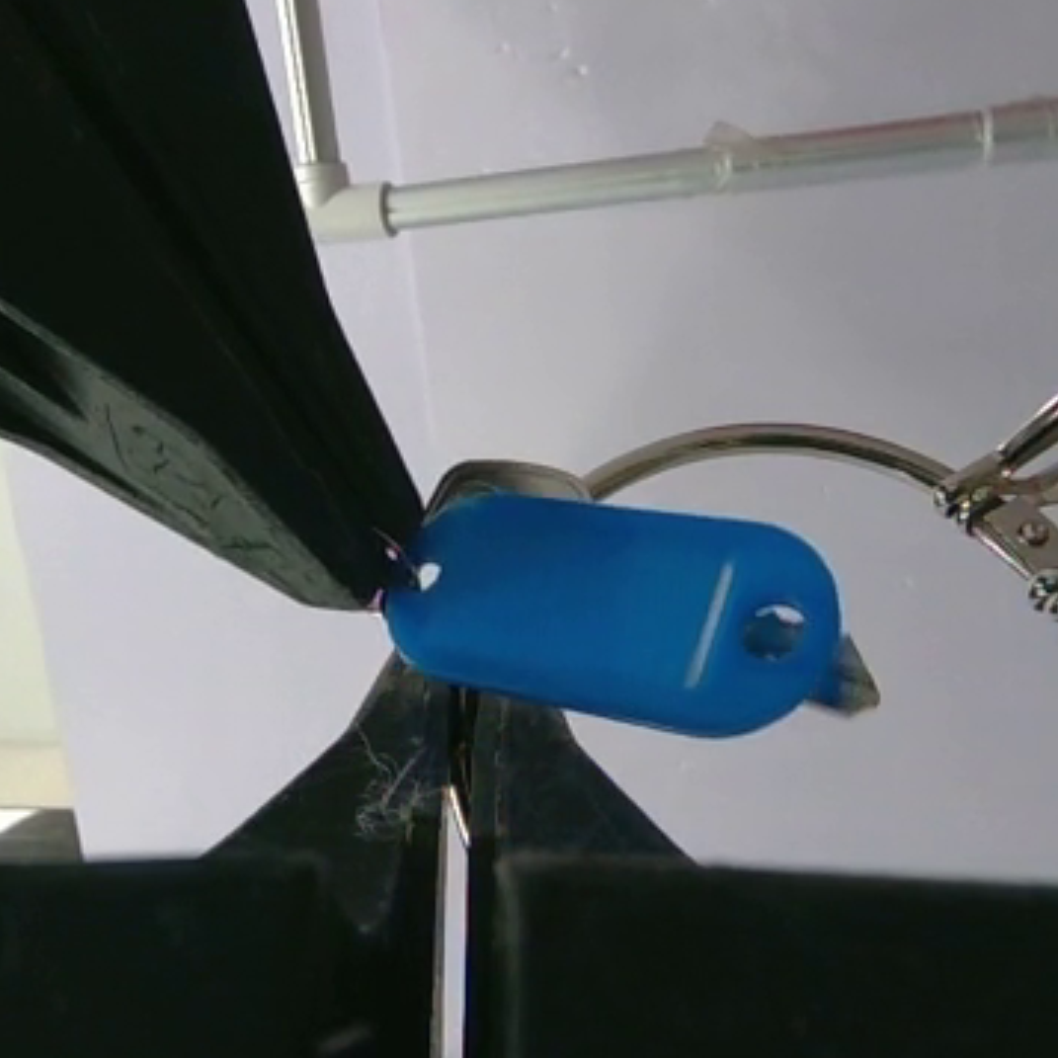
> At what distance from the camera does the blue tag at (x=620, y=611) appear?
About 115 millimeters.
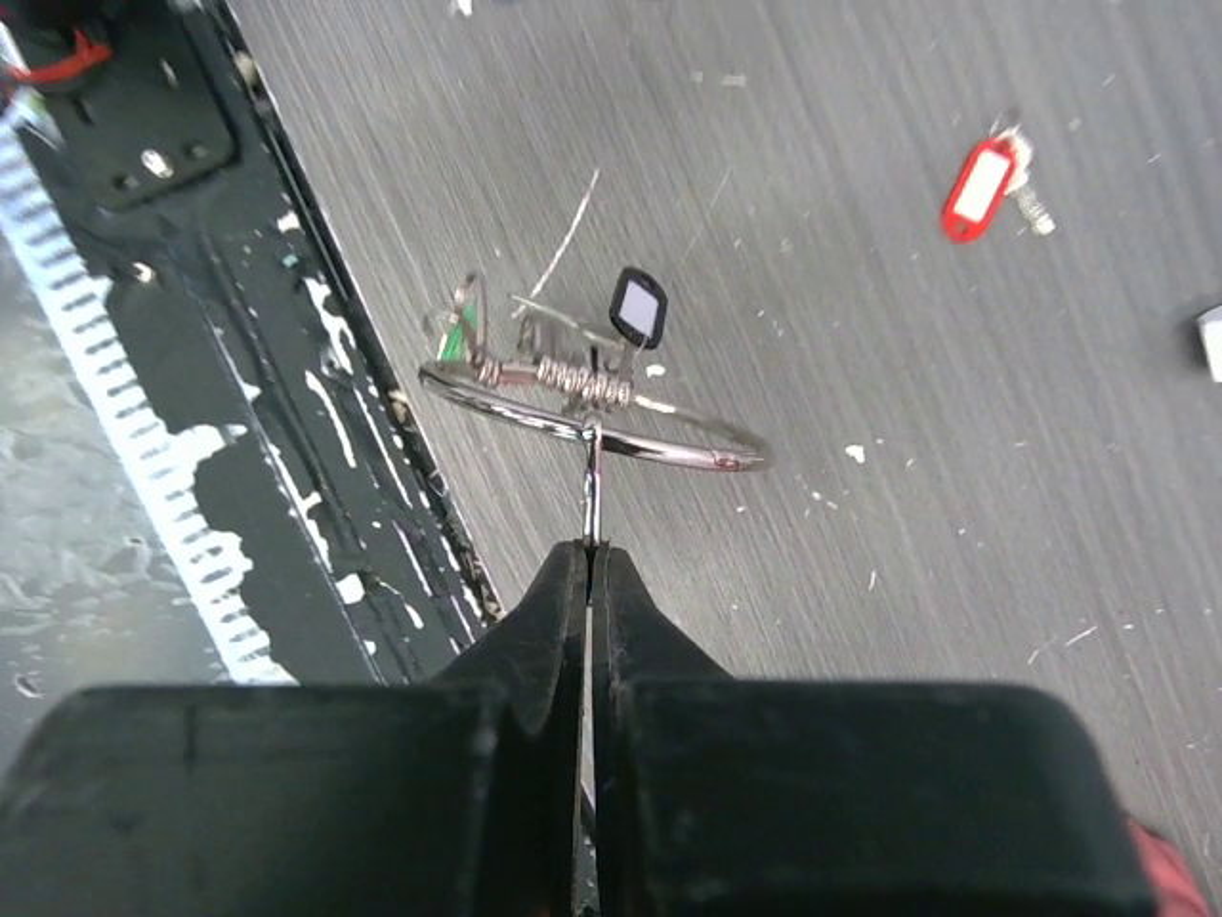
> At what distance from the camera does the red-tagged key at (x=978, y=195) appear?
About 351 millimeters.
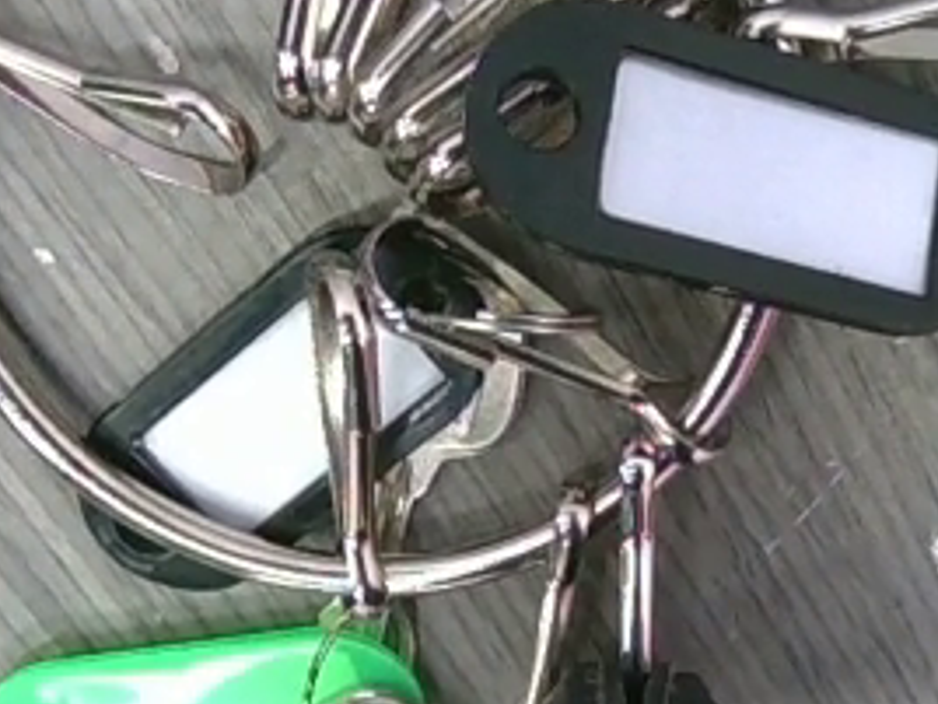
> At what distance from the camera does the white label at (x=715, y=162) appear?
About 110 millimeters.
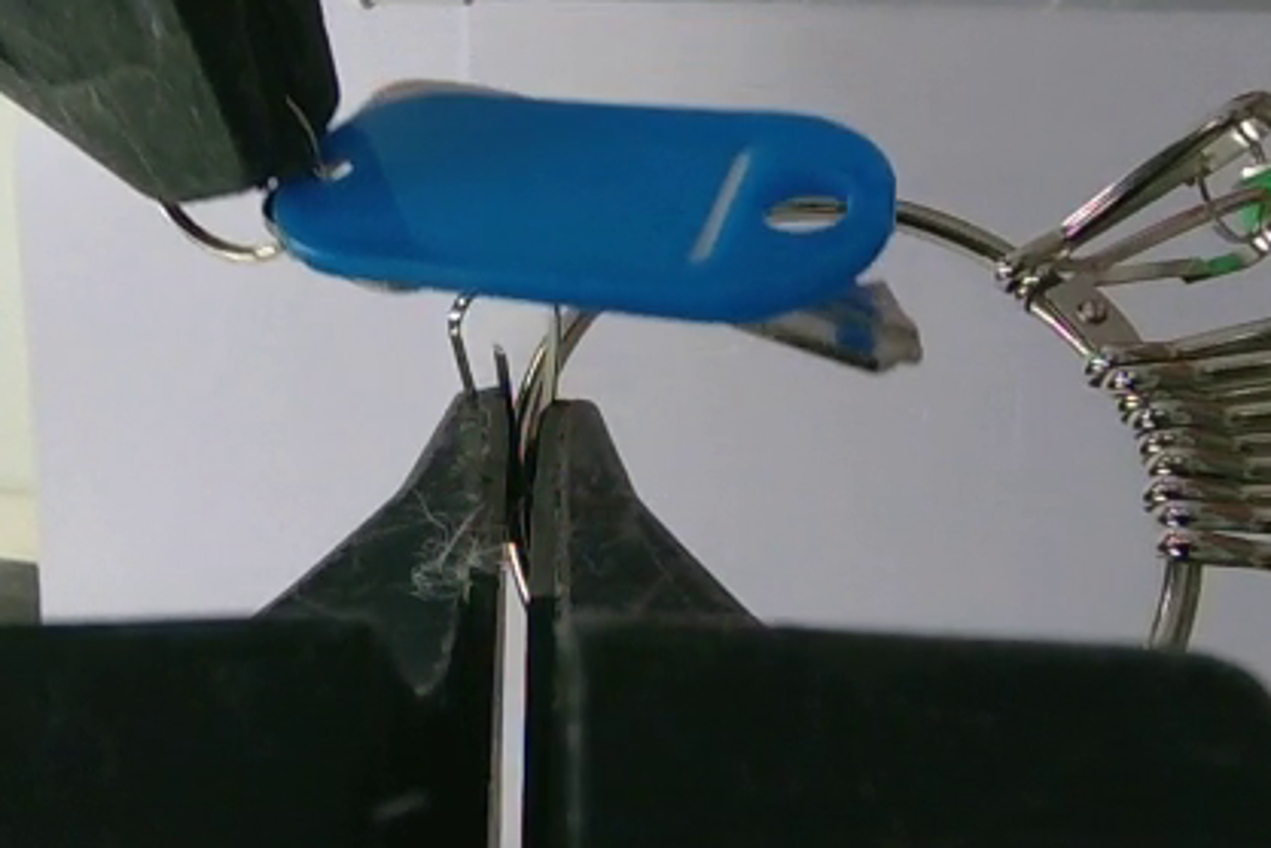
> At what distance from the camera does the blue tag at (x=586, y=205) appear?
About 89 millimeters.
